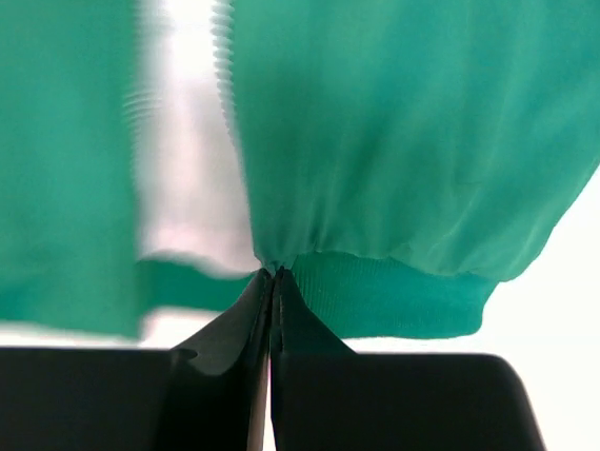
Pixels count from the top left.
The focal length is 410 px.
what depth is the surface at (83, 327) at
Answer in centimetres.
It's about 23.0 centimetres away.

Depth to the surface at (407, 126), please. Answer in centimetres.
18.2 centimetres or so.

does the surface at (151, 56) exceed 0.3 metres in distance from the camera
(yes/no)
no

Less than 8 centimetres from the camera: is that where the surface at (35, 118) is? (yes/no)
no

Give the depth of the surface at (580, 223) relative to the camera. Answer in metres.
It's 0.237 metres away.

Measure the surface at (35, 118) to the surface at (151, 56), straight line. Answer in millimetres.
My estimate is 61 millimetres.

